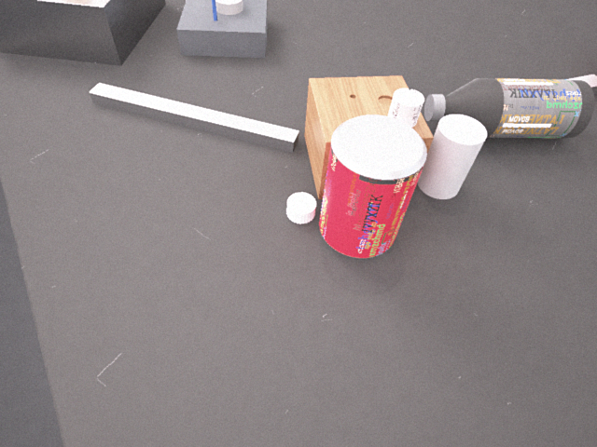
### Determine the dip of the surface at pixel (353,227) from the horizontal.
90 deg.

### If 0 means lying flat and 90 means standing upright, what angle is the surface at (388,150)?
0 deg.

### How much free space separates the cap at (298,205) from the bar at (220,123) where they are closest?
7.5 cm.

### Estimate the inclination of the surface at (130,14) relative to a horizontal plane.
90 deg.

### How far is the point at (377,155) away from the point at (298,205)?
11.4 cm.

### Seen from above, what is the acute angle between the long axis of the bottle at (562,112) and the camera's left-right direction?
3 deg.

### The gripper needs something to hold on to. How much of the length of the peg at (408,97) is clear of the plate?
2.4 cm.

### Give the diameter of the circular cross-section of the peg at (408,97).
2.7 cm.

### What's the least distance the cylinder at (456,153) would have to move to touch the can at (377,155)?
5.5 cm.

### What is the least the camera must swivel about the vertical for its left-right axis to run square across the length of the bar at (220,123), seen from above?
76 deg.

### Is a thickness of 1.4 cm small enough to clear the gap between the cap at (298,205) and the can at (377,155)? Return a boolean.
False

